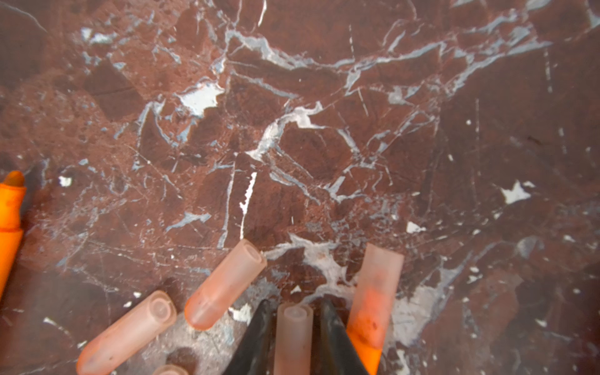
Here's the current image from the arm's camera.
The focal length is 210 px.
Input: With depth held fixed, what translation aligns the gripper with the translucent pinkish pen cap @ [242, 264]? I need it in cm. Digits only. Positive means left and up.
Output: [1.9, 2.2]
